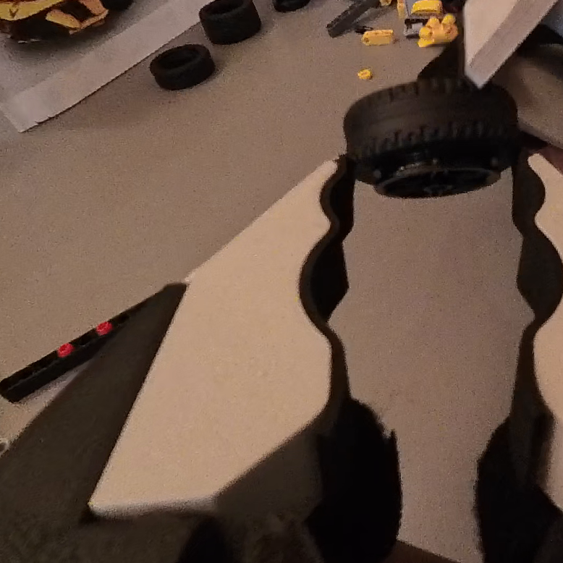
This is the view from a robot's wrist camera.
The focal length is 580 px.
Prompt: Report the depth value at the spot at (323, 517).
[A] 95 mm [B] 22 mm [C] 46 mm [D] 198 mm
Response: [D]

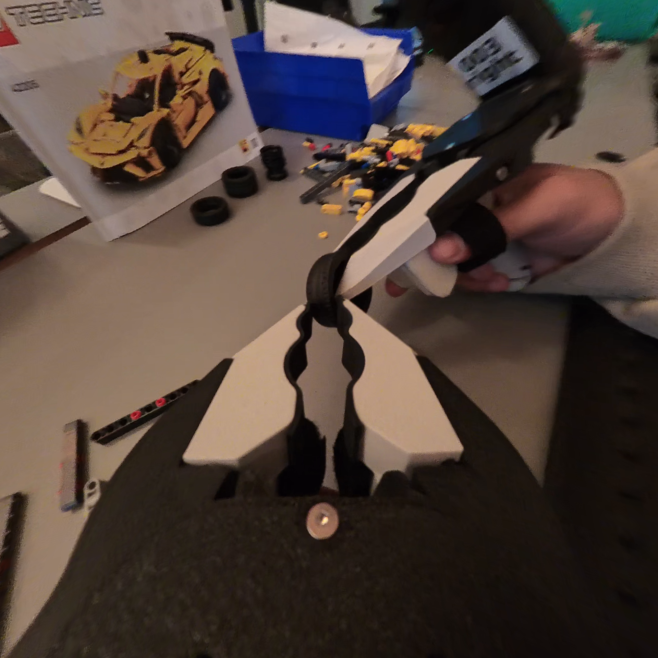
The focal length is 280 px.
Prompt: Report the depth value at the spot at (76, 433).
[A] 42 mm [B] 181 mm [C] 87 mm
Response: [B]

